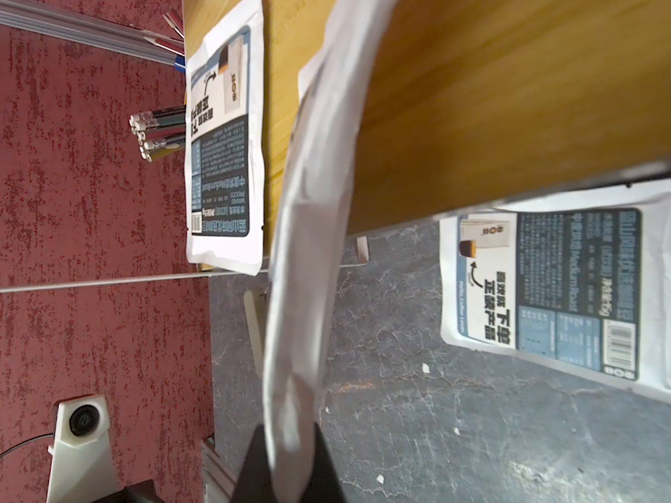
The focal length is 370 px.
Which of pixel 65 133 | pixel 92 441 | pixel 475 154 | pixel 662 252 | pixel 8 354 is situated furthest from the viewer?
pixel 65 133

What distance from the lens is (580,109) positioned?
78 mm

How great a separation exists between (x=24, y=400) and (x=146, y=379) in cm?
18.4

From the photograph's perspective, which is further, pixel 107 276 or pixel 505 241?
pixel 107 276

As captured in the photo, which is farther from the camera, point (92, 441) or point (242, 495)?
point (92, 441)

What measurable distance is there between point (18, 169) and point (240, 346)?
453mm

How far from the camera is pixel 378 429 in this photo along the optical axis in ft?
1.138

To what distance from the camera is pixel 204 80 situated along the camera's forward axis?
0.670 ft

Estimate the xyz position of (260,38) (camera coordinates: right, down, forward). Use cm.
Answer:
(-3.6, -9.3, 16.4)

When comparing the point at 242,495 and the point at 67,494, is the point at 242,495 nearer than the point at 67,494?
Yes

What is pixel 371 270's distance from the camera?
346 mm

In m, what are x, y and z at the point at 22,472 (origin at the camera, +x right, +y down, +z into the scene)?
(-0.486, 0.321, 0.515)

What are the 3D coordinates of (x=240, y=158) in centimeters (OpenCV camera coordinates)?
(-4.9, -4.5, 18.0)

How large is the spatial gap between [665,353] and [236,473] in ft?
1.881

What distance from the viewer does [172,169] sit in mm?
694

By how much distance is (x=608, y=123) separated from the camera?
2.94 inches

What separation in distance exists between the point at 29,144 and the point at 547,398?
742 millimetres

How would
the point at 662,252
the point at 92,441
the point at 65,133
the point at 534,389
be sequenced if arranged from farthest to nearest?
the point at 65,133
the point at 92,441
the point at 534,389
the point at 662,252

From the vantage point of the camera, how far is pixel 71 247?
1.874 ft

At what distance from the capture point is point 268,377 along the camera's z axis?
0.235 feet

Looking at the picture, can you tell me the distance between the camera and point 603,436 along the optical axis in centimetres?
22.3

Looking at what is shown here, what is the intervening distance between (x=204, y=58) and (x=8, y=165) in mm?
550

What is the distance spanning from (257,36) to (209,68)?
50mm
